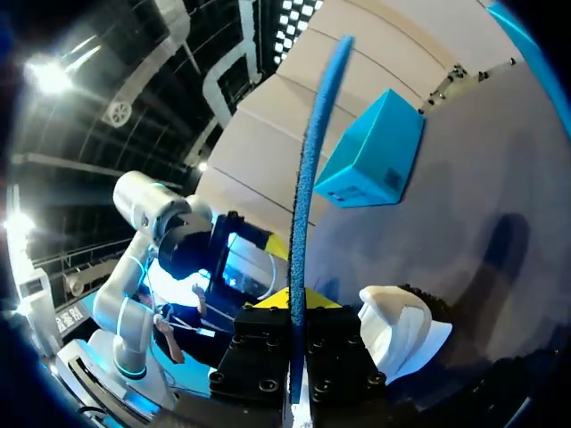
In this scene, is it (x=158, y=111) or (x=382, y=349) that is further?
(x=158, y=111)

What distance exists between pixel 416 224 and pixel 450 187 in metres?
0.097

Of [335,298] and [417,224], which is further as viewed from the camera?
[335,298]

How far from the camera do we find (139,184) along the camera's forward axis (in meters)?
0.251

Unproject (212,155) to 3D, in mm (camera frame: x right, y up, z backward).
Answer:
(-941, 703, -1830)

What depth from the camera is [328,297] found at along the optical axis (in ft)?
1.505

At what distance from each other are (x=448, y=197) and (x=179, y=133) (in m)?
5.523

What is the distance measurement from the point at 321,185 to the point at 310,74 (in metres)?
2.034

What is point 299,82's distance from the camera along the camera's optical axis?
6.114 feet

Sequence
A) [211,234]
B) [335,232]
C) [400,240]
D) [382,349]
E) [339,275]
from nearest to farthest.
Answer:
[382,349], [211,234], [400,240], [339,275], [335,232]

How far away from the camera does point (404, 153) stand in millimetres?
385

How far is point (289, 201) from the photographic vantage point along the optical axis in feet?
6.361

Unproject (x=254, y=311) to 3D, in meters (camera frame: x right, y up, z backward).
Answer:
(-0.018, -0.039, -0.071)

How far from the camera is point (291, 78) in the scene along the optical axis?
185.1cm

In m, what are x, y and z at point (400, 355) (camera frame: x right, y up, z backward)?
(0.098, -0.131, -0.126)

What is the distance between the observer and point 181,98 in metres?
3.197

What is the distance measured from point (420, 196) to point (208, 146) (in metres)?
5.784

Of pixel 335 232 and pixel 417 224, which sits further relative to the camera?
pixel 335 232

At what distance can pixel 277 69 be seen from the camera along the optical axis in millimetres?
1805

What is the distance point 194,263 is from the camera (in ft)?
0.728

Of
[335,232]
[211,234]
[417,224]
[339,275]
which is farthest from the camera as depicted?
[335,232]

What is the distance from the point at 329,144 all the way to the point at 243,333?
199.3 centimetres

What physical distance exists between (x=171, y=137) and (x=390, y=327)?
5.448 m
